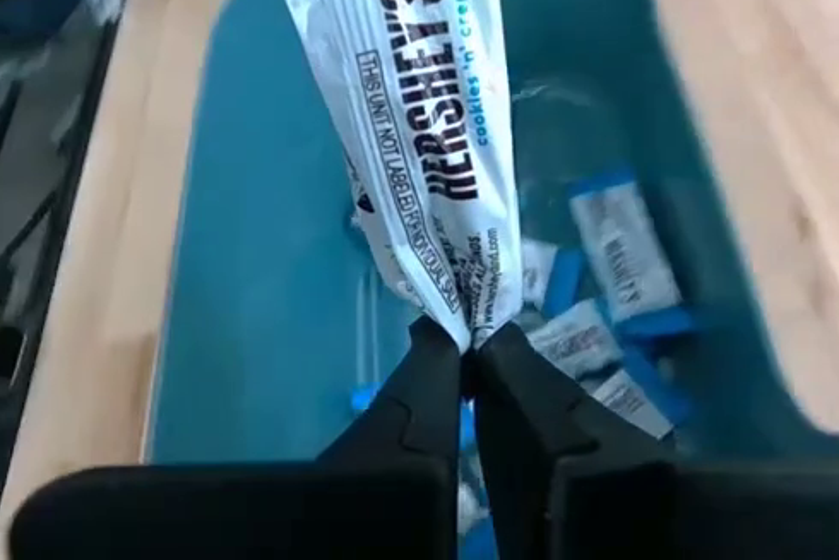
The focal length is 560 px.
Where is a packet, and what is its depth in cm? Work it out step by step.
Location: (394, 2)
Edge pixels: (344, 155), (509, 97)
Size in pixels = sqrt((509 - 344)^2 + (155 - 97)^2) = 175 px
Real size: about 2.9 cm
Depth = focal length * real size / size in pixels = 560 * 2.9 / 175 = 9.3 cm
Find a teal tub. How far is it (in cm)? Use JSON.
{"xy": [286, 321], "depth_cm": 24.2}
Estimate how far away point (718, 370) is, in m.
0.202
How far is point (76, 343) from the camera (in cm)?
35.2
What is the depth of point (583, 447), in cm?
6.0
